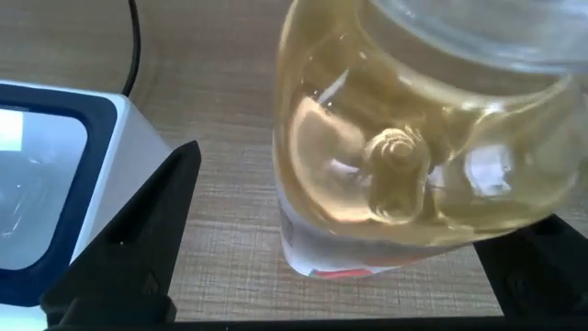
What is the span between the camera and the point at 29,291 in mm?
107

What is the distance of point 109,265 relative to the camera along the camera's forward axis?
0.069 meters

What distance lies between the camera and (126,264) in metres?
0.070
